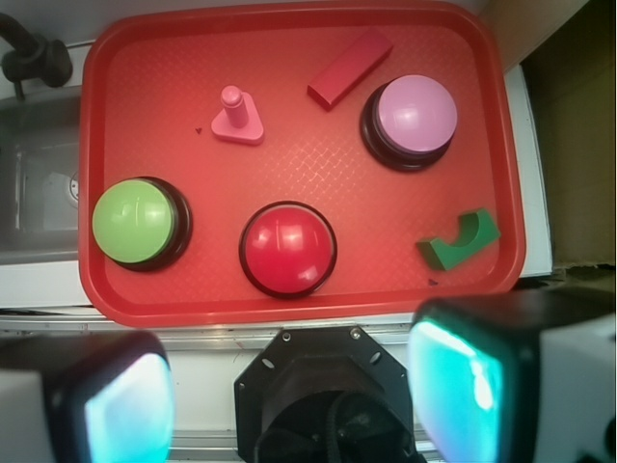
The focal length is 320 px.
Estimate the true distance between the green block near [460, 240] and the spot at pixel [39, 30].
Approx. 46 cm.
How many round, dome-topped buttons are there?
Three
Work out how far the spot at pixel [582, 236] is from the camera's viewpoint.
Approx. 28 cm.
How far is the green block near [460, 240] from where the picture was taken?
Approx. 29 cm.
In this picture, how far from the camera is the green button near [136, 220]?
Approx. 26 cm.
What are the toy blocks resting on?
A red tray
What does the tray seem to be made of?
It seems to be made of plastic.
